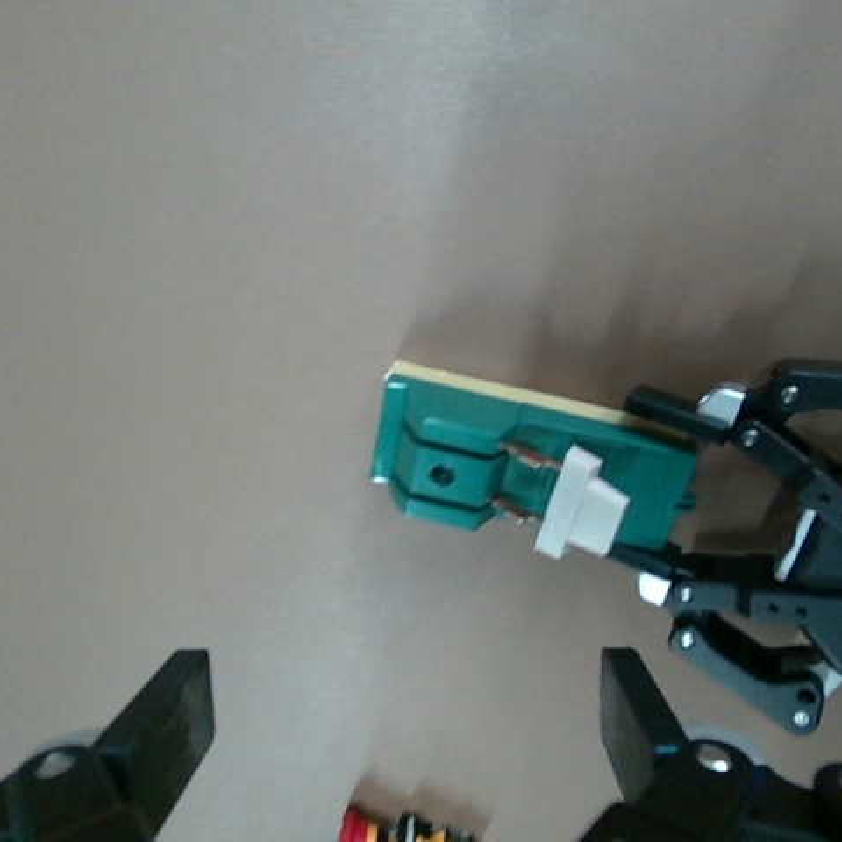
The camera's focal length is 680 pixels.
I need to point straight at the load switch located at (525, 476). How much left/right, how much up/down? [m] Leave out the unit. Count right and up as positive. (+0.040, +0.030)
